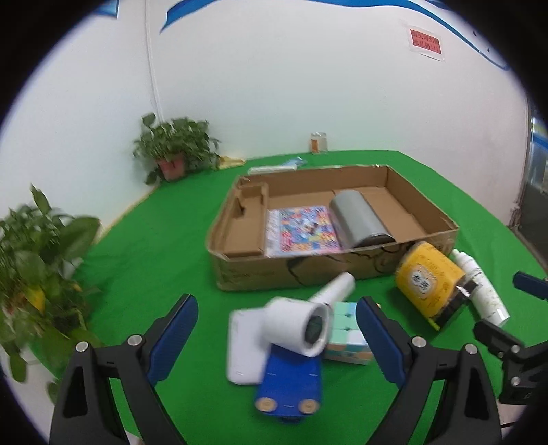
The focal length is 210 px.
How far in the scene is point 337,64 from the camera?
0.764 m

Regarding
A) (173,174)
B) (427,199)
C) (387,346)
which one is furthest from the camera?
(173,174)

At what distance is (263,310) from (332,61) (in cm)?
113.4

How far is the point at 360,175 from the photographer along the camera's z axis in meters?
0.547

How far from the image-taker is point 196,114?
3.100 ft

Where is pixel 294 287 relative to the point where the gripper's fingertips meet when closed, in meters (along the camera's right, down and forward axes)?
(0.030, 0.045, 0.191)

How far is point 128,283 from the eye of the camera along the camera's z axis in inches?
14.78

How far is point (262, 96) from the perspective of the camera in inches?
35.22

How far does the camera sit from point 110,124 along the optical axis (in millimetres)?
602

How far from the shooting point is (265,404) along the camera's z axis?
145mm

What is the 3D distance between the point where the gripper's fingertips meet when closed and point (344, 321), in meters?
0.120

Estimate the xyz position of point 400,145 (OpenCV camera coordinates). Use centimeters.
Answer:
(72.5, -52.2, 97.4)

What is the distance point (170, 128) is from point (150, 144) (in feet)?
0.406

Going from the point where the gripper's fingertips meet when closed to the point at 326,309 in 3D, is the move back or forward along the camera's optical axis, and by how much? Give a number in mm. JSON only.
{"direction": "forward", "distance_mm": 71}

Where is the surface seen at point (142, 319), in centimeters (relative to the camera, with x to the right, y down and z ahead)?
(-23.2, 14.7, 29.5)

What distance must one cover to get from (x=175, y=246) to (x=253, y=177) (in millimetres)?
280

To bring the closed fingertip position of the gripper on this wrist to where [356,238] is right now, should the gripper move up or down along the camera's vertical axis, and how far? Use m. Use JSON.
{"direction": "up", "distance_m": 0.031}

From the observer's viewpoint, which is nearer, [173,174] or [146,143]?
[146,143]

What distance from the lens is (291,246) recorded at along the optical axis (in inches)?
13.83

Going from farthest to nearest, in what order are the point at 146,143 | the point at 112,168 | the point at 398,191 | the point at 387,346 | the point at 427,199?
the point at 146,143, the point at 112,168, the point at 398,191, the point at 427,199, the point at 387,346

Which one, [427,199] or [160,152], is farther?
[160,152]

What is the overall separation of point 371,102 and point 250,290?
1.101m

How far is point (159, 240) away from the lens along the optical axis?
1.656 feet

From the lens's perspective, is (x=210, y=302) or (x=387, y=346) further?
(x=210, y=302)

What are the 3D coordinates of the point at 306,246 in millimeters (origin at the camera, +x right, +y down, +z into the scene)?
(51, 18, 345)

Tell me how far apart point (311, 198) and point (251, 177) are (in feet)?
0.574

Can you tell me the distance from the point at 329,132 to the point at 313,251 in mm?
895
